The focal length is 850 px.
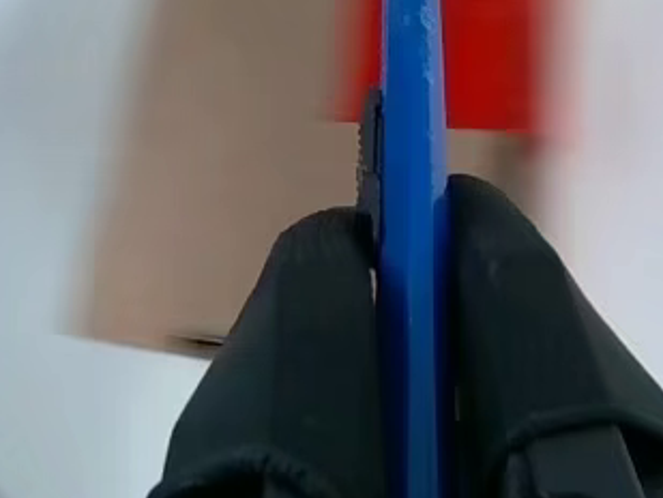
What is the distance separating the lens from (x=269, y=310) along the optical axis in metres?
0.072

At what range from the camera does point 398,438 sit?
6.8 centimetres

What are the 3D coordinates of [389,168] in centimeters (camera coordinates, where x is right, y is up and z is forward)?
(0.6, 0.8, 8.6)

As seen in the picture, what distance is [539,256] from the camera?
7.5 cm

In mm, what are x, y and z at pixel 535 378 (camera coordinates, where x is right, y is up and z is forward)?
(15, -9, 63)

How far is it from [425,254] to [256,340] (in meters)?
0.019

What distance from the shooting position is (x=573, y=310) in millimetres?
68

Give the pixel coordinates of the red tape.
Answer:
(494, 26)

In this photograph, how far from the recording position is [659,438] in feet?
0.203

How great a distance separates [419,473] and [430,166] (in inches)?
1.25

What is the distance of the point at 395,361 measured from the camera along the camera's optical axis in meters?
0.072

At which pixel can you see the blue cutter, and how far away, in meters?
[413,78], 0.091 meters

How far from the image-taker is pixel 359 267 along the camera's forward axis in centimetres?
7.8

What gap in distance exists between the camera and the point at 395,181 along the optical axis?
84 millimetres
